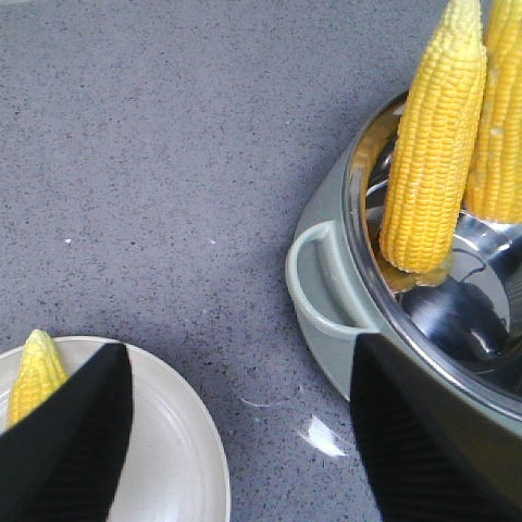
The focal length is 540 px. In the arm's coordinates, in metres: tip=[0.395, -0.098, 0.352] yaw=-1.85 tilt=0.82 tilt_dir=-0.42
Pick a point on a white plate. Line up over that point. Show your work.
White plate: pixel (174, 479)
Spot straight below the gripper: (171, 447)
Gap right in the image ≈ 0.003 m
Gap up in the image ≈ -0.019 m
Image right, in the arm's axes = (cos(yaw), sin(yaw)) = (cos(-1.85), sin(-1.85)) = (-0.276, -0.961)
Image up, in the arm's axes = (-sin(yaw), cos(yaw)) = (0.961, -0.276)
Move = gap right × image right + gap up × image up = 0.003 × (-0.276, -0.961) + (-0.019) × (0.961, -0.276) = (-0.019, 0.002) m
Target = tip + move = (0.395, -0.098) + (-0.019, 0.002) = (0.376, -0.096) m
Length of the move = √((-0.019)² + 0.002²) = 0.019 m
Lined up already (within 0.02 m)? 0.019 < 0.02, so yes
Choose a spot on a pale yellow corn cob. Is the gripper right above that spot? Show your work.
Pale yellow corn cob: pixel (508, 176)
Spot straight below the gripper: (171, 447)
Gap right in the image ≈ 0.196 m
Gap up in the image ≈ 0.154 m
Image right, in the arm's axes = (cos(yaw), sin(yaw)) = (cos(-1.85), sin(-1.85)) = (-0.276, -0.961)
Image up, in the arm's axes = (-sin(yaw), cos(yaw)) = (0.961, -0.276)
Move = gap right × image right + gap up × image up = 0.196 × (-0.276, -0.961) + 0.154 × (0.961, -0.276) = (0.094, -0.231) m
Target = tip + move = (0.395, -0.098) + (0.094, -0.231) = (0.489, -0.329) m
Length of the move = √(0.094² + (-0.231)²) = 0.249 m
Lined up (within 0.02 m)? 0.249 ≥ 0.02, so no
